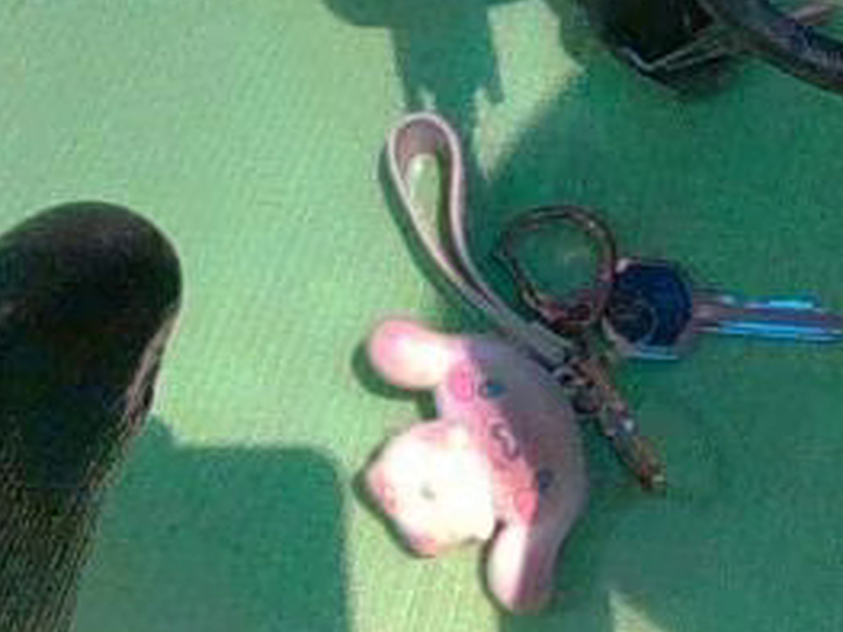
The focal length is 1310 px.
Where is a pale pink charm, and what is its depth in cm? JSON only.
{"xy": [488, 469], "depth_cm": 22.1}
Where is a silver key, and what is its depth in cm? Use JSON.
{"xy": [661, 316], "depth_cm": 24.1}
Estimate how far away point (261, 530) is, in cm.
22.9
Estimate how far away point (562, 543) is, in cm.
22.6
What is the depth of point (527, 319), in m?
0.245
